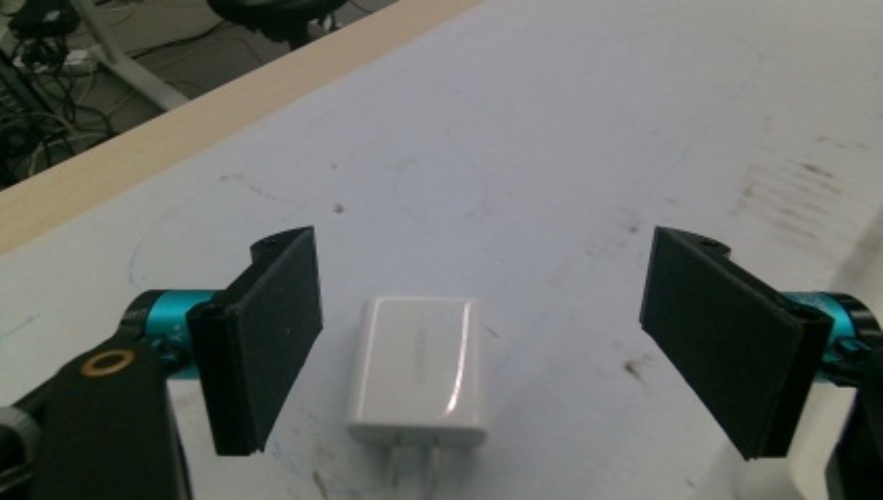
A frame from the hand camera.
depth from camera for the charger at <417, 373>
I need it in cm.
15.3 cm

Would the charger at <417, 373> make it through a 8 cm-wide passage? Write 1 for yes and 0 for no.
1

